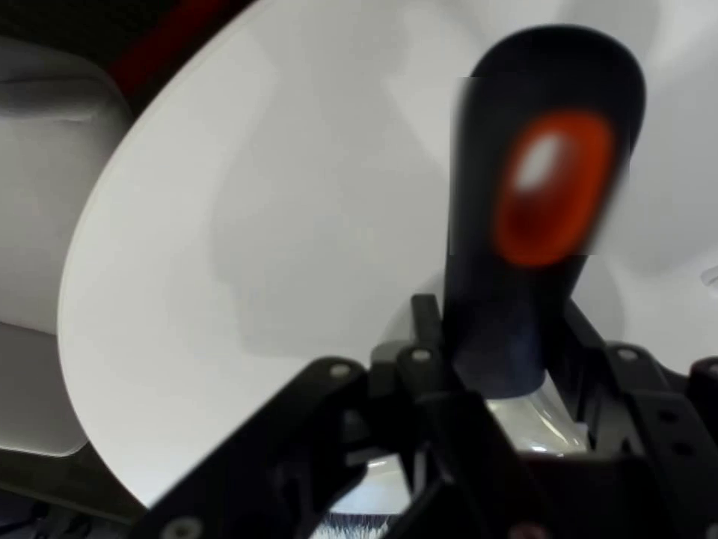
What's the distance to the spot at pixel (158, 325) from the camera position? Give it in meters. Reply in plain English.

The estimated depth of the spot at pixel (158, 325) from the camera is 0.384 m.

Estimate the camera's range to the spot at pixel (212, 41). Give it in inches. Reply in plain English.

From where the picture was taken, the spot at pixel (212, 41) is about 9.8 in away.

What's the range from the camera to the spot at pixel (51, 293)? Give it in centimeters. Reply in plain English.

The spot at pixel (51, 293) sits 82.6 cm from the camera.

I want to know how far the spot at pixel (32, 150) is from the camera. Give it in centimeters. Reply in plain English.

The distance between the lens and the spot at pixel (32, 150) is 65.7 cm.

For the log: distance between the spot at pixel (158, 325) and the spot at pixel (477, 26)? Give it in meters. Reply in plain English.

The spot at pixel (158, 325) and the spot at pixel (477, 26) sit about 0.281 m from each other.

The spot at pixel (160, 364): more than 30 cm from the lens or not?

Yes

